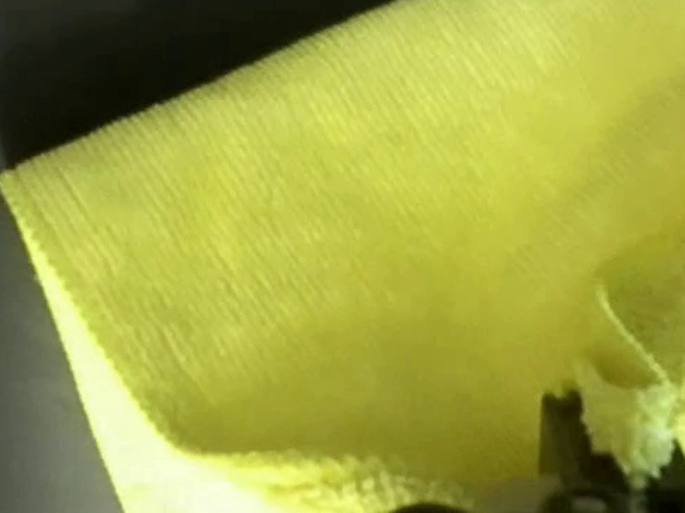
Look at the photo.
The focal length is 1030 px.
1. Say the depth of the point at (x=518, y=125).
~8.0in
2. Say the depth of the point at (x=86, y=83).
~8.7in
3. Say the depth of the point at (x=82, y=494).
~11.0in
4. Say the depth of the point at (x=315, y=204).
~7.9in
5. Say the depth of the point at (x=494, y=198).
~7.9in
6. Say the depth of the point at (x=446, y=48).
~8.1in
